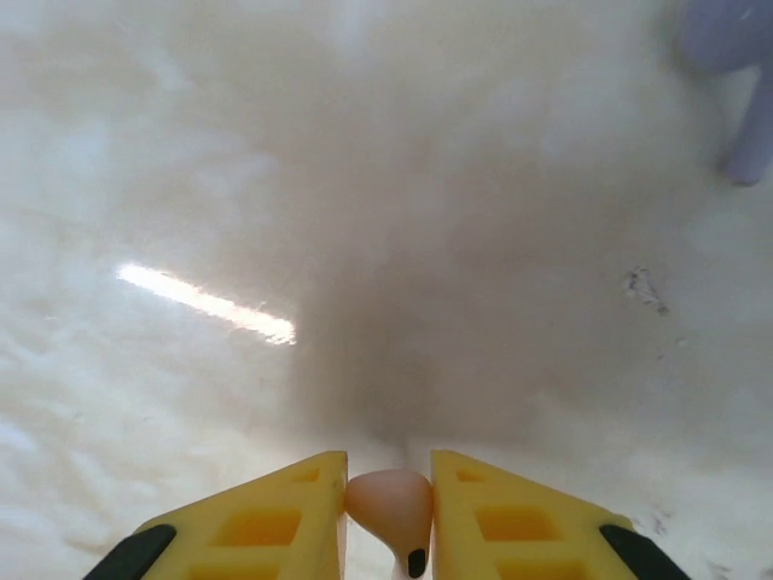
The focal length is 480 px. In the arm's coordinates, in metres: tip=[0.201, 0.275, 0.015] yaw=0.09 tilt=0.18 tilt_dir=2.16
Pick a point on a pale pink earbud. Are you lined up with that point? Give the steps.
Pale pink earbud: pixel (384, 493)
Going straight down, the gripper lands at: (390, 474)
Offset right in the picture ≈ -0.001 m
Offset up in the picture ≈ 0.000 m
Picture right, in the arm's axes = (cos(yaw), sin(yaw)) = (cos(0.09), sin(0.09)) = (0.996, 0.090)
Picture up, in the arm's axes = (-sin(yaw), cos(yaw)) = (-0.090, 0.996)
Move = offset right × picture right + offset up × picture up = -0.001 × (0.996, 0.090) + 0.000 × (-0.090, 0.996) = (-0.001, 0.000) m
New position = tip + move = (0.201, 0.275) + (-0.001, 0.000) = (0.200, 0.275) m
Length of the move = √((-0.001)² + 0.000²) = 0.001 m
Lined up (within 0.02 m)? 0.001 < 0.02, so yes
